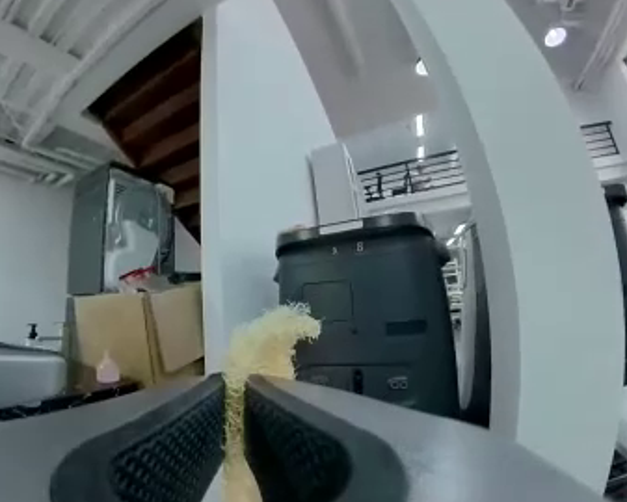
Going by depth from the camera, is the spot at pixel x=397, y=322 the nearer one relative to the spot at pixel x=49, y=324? yes
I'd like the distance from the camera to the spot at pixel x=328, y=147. It's 226 centimetres away.
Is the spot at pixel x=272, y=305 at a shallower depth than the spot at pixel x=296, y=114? yes
